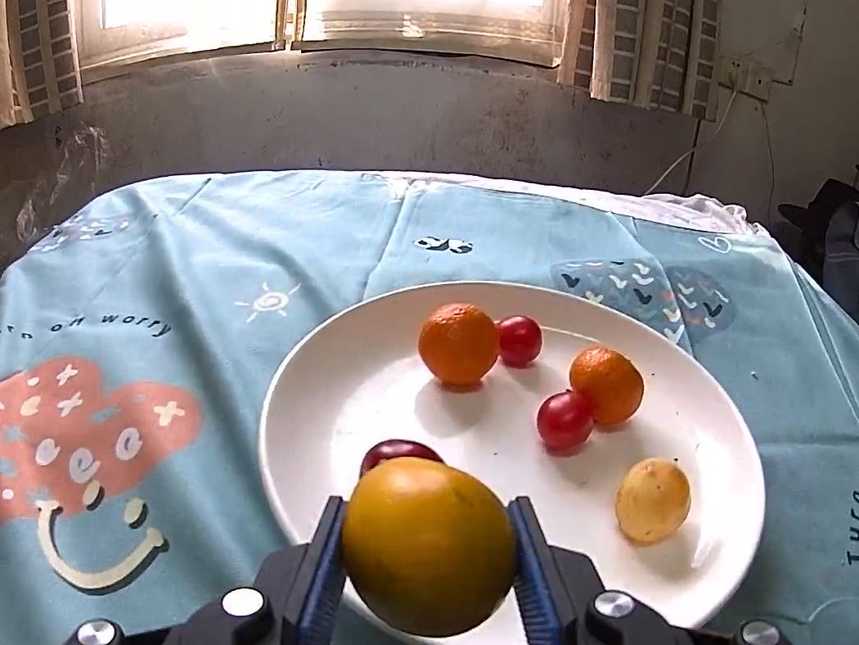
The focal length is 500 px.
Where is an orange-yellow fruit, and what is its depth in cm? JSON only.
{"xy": [456, 339], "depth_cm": 27.4}
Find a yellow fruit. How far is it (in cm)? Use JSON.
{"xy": [428, 549], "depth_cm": 9.4}
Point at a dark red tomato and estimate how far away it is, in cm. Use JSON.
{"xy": [519, 331], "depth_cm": 30.1}
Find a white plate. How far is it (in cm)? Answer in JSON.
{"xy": [351, 387], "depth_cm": 27.9}
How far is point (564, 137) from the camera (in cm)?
97.8
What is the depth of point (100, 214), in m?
0.477
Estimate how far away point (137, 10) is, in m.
0.737
